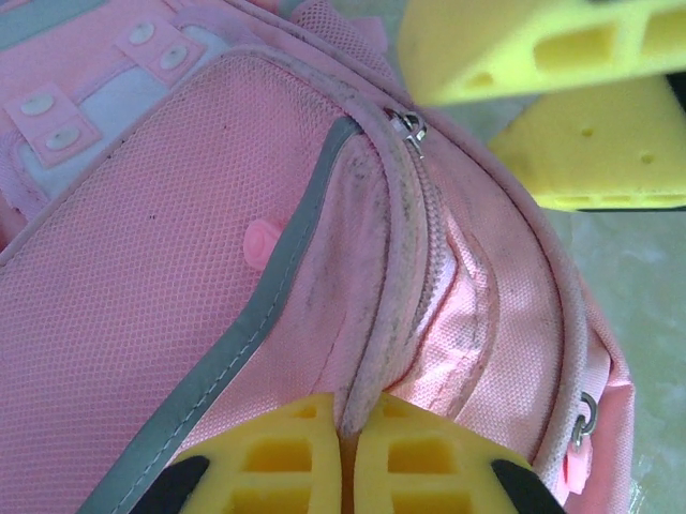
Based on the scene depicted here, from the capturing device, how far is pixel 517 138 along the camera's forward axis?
13.2 cm

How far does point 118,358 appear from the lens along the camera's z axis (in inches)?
5.60

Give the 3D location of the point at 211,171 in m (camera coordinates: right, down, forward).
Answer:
(-0.047, -0.031, 0.151)

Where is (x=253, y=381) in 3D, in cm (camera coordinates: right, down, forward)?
(-2.7, 3.8, 12.8)

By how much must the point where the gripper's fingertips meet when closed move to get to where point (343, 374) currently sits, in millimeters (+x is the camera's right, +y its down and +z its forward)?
(-1, -6, -12)

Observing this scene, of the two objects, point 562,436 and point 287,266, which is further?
point 287,266

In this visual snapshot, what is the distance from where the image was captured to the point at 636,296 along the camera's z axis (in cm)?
26.4

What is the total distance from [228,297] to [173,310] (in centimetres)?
2.1

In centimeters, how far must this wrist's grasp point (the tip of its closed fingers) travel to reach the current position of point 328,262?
3.7

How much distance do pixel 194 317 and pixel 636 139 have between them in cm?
14.4

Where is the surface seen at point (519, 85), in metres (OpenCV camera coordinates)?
(0.027, -0.026, 0.064)

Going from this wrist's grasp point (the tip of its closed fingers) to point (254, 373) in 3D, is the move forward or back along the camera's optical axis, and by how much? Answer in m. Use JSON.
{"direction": "forward", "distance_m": 0.034}

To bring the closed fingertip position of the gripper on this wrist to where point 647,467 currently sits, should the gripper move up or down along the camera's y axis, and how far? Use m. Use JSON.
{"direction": "down", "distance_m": 0.083}

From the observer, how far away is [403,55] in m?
0.077

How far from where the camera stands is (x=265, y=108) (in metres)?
0.148

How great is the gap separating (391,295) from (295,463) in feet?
0.118

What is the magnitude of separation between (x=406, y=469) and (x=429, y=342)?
3.0cm

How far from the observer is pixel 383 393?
8.6 cm

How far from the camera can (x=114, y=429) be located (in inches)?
5.43

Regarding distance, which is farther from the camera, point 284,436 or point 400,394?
point 400,394

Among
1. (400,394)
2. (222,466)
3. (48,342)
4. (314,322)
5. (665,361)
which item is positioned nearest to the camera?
(222,466)

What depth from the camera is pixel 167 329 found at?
0.463 ft

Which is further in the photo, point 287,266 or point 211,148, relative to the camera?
point 211,148

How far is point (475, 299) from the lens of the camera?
10.2 centimetres

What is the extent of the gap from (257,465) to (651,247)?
308 mm

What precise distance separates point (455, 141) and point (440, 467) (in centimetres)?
9.1

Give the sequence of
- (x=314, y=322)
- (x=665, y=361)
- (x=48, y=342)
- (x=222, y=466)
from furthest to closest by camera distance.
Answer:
1. (x=665, y=361)
2. (x=48, y=342)
3. (x=314, y=322)
4. (x=222, y=466)
